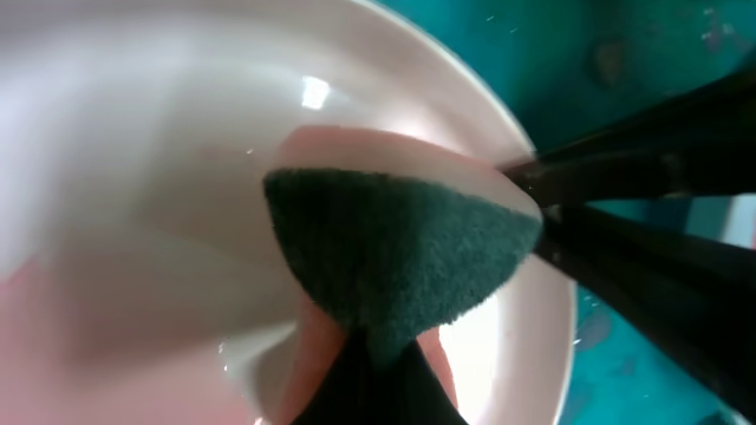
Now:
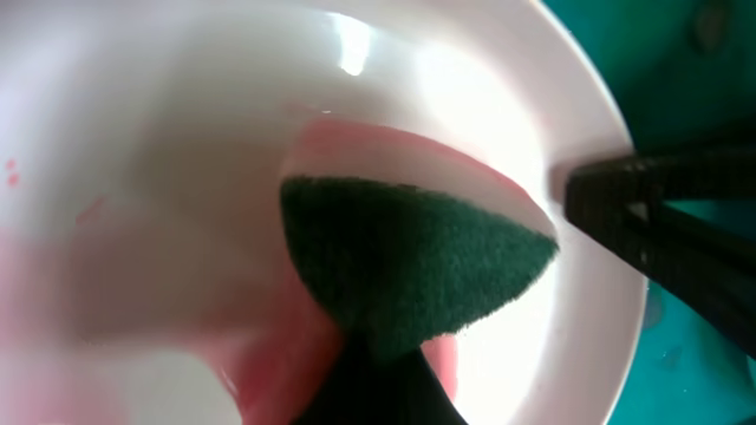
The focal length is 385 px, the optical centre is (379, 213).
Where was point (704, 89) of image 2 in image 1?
[614, 116]
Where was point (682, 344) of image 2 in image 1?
[635, 352]
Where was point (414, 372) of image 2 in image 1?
on the gripper
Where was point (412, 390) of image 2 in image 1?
on the gripper
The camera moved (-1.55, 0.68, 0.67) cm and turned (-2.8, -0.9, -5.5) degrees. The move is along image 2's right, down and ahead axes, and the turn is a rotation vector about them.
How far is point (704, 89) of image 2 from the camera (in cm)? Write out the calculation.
In image 1: (614, 116)
Lens distortion: small
Without the rotation = (614, 116) rotated by (2.8, 0.9, 5.5) degrees = (635, 119)
Disparity in x = 635 - 704 = -69 px
Pixels from centre = 635 - 379 = 256 px
Depth = (focal length · move right - pixels from centre · move ahead) / disparity = (385 · (-1.55) - 256 · 0.67) / (-69) = (-596.75 - 171.52) / (-69) = -768.27 / (-69) = 11.1 cm
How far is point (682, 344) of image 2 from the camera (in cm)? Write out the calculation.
In image 1: (635, 352)
Lens distortion: small
Without the rotation = (635, 352) rotated by (2.8, 0.9, 5.5) degrees = (626, 356)
Disparity in x = 626 - 682 = -56 px
Pixels from centre = 626 - 379 = 247 px
Depth = (focal length · move right - pixels from centre · move ahead) / disparity = (385 · (-1.55) - 247 · 0.67) / (-56) = (-596.75 - 165.49) / (-56) = -762.24 / (-56) = 13.6 cm
